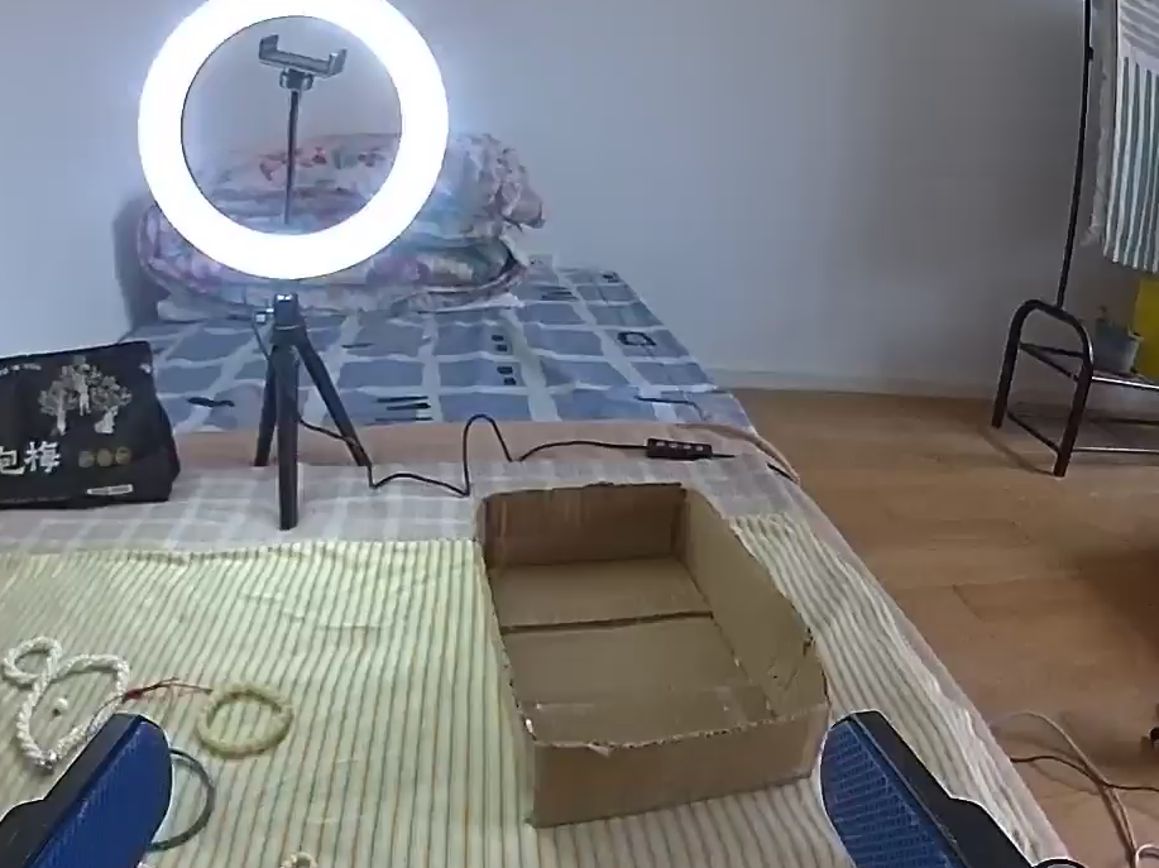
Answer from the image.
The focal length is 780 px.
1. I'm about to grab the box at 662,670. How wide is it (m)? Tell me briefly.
Somewhere near 0.186 meters.
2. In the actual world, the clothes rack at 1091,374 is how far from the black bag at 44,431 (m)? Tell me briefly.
Roughly 2.005 meters.
